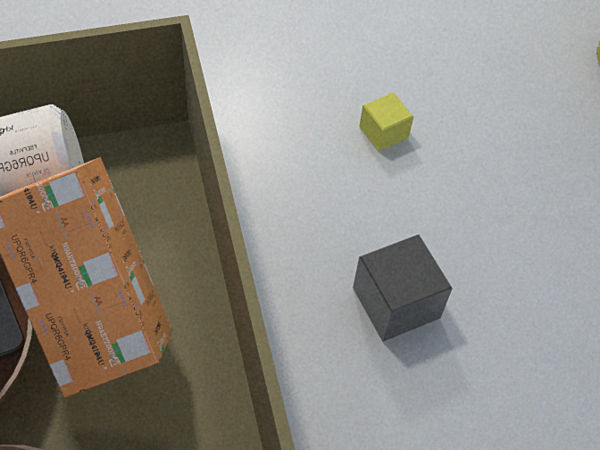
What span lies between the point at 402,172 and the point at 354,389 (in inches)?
7.98

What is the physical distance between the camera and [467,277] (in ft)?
2.375

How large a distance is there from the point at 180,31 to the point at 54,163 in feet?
0.524

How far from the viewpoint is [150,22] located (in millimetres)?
692

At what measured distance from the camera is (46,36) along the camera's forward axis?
2.229 feet

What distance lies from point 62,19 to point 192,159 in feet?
0.688

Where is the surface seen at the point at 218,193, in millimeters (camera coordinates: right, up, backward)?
(-57, 22, -630)

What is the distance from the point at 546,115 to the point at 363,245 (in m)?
0.219

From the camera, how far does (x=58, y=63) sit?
69.7 cm

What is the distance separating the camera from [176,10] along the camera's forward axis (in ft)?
2.845

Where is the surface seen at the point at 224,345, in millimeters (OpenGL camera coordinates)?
(-56, -90, -678)

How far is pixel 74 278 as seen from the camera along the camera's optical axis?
548mm

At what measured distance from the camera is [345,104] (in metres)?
0.814

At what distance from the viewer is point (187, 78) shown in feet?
2.354

